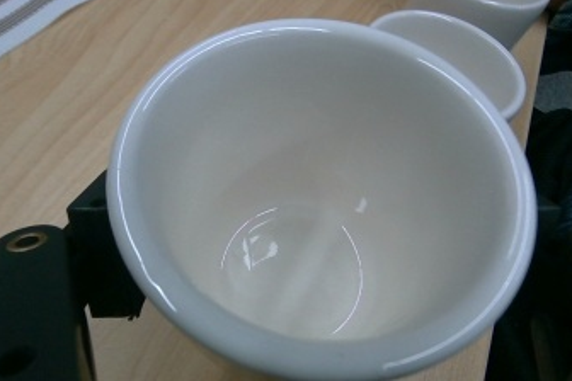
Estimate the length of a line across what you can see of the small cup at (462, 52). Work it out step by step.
Physical size: about 5.8 cm
Opposite edges: (401, 11), (525, 95)
Size in the image = sqrt((525 - 401)^2 + (95 - 11)^2) = 150 px
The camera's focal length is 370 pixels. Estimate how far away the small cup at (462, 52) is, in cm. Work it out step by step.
Distance from the camera = focal length * physical size / size in the image = 370 * 5.8 / 150 = 14.3 cm
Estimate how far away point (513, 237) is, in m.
0.068
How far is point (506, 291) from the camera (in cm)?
6.2
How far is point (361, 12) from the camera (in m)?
0.272
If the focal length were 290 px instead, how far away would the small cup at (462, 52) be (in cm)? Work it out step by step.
Distance from the camera = focal length * physical size / size in the image = 290 * 5.8 / 150 = 11.2 cm
